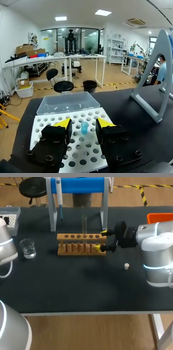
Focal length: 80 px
(1) Which has the larger depth value, the spot at 25,58 or the tip box seen at 44,122?
Solution: the spot at 25,58
(2) Is distance camera to the spot at 130,79 smaller than 500 cm? (yes/no)
Solution: yes
(3) Which is further into the scene, the spot at 147,132 or the spot at 106,53?
Solution: the spot at 106,53
(4) Which is closer to the camera if you compare the spot at 67,19 and the spot at 31,37?
Solution: the spot at 31,37
(5) The spot at 111,58 — depth?
Solution: 427 cm
